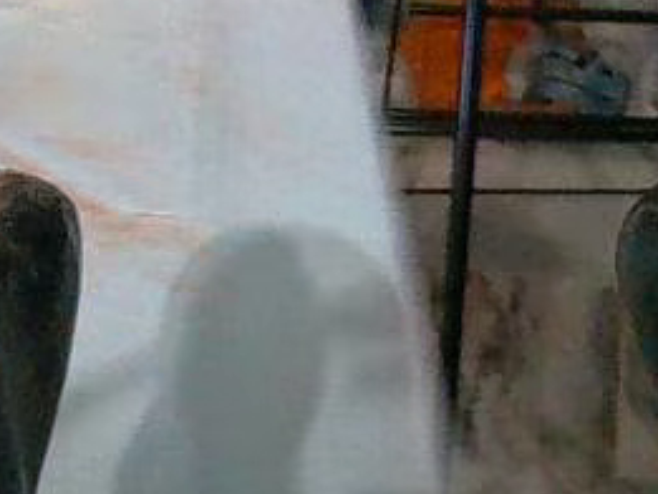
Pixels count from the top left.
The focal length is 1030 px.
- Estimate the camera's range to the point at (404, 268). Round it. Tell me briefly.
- 18 centimetres or so.
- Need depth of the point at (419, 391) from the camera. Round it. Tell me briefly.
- Close to 15 centimetres.
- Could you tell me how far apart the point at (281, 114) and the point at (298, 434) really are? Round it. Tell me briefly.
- About 9 centimetres.
